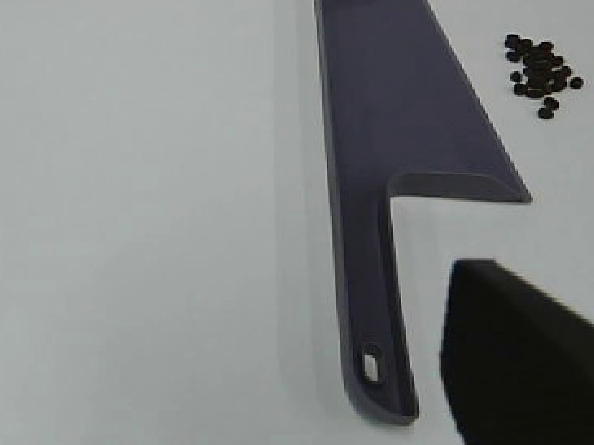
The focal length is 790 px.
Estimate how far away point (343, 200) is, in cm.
42.1
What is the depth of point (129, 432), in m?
0.344
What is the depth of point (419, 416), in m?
0.351
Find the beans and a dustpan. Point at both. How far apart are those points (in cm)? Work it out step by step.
Beans: at (541, 73), depth ≈ 49.0 cm
Dustpan: at (404, 103), depth ≈ 46.8 cm
Difference across the image ≈ 9.1 cm
Depth difference = 49.0 - 46.8 = 2.2 cm
Distance = sqrt(difference across the image^2 + depth difference^2) = sqrt(9.1^2 + 2.2^2) = 9.4 cm
